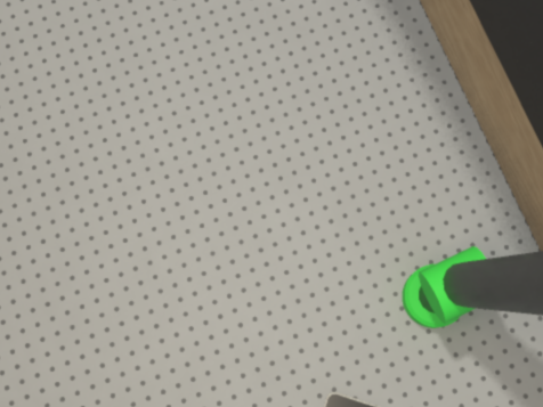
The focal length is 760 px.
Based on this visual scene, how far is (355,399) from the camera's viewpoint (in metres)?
0.85

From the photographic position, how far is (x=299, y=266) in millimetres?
888

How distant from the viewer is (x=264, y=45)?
944 millimetres

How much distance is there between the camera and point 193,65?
0.94 meters

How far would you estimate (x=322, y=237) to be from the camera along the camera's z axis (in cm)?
89.3

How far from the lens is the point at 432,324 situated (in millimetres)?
834

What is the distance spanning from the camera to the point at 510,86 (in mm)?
1548

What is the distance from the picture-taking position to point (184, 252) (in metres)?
0.90

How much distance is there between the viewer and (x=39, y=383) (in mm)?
877
